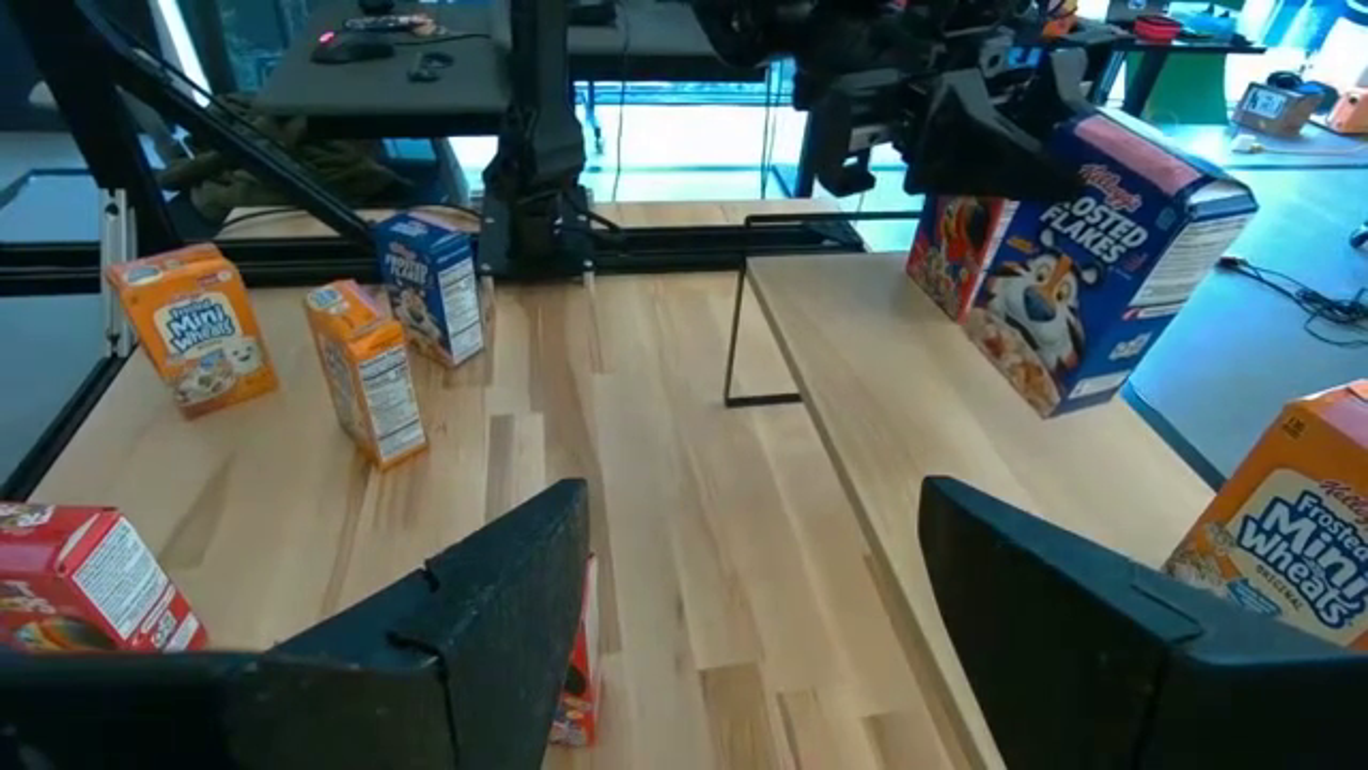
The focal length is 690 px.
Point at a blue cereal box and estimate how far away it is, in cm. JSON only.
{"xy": [424, 249], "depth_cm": 56.3}
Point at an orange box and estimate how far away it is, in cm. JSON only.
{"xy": [182, 291], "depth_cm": 51.0}
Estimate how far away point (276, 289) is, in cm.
71.1
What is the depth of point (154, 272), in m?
0.50
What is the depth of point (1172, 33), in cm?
248.4
